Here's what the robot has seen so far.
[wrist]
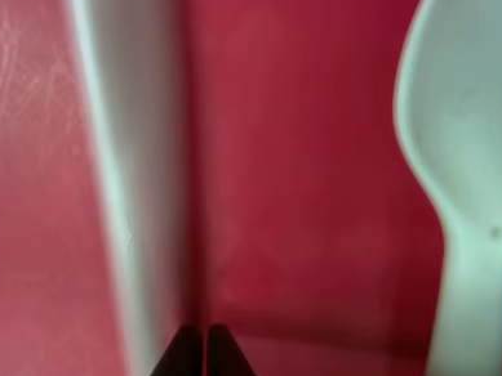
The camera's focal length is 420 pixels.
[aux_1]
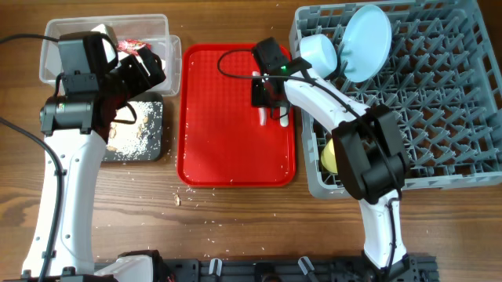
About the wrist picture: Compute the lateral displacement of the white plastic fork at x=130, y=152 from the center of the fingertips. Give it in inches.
Left 0.6 inches
